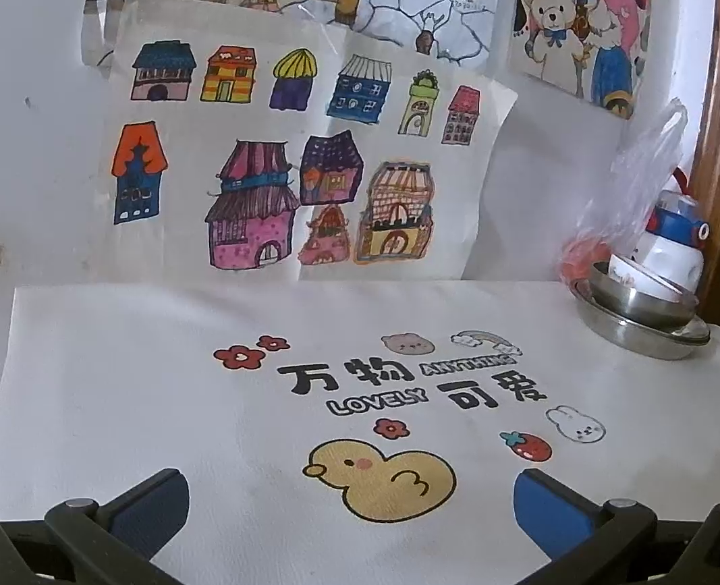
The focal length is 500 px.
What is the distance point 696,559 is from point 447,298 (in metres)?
0.427

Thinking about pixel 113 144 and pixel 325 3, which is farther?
pixel 325 3

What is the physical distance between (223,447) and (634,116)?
0.677 m

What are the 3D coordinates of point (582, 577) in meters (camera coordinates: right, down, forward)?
(0.034, 0.042, 0.062)

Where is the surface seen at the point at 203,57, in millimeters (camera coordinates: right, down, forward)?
(-120, -188, 353)

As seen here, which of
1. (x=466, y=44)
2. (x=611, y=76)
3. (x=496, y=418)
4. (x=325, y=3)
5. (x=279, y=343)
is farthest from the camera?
(x=611, y=76)

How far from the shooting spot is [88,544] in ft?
0.225

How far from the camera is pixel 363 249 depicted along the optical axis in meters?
0.484

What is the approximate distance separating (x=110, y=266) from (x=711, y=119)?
0.766 m

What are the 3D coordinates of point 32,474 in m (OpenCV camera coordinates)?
(-0.147, 0.077, 0.179)

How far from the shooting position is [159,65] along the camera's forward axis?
1.111 ft

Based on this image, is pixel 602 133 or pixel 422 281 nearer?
pixel 422 281

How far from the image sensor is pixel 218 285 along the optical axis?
1.365 ft

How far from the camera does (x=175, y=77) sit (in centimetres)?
34.8

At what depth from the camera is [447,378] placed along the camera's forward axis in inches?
13.05

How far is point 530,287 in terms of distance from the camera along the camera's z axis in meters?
0.571

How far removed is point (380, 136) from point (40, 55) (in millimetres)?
303

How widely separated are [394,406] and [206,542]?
0.479 ft

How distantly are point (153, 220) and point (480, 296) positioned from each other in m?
0.322

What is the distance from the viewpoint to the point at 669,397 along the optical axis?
1.177ft

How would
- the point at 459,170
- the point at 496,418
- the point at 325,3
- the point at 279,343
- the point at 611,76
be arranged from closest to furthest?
the point at 496,418
the point at 279,343
the point at 325,3
the point at 459,170
the point at 611,76

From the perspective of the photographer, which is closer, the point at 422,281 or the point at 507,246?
the point at 422,281

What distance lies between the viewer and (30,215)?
0.331 meters
